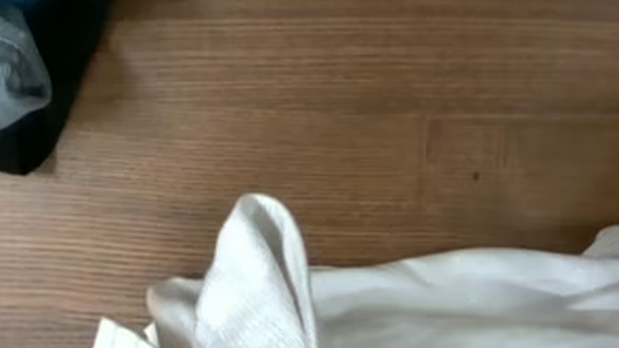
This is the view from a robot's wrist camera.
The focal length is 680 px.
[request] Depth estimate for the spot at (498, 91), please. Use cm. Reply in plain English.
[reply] From the viewpoint of this photo, the spot at (498, 91) is 31.3 centimeters away.
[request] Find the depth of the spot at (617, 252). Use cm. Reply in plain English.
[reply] The distance between the lens and the spot at (617, 252) is 30.7 centimeters.
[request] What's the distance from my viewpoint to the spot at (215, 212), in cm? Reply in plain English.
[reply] The spot at (215, 212) lies at roughly 30.3 centimeters from the camera.
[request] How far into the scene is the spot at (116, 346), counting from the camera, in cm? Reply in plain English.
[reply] In camera coordinates, the spot at (116, 346) has a depth of 28.4 centimeters.
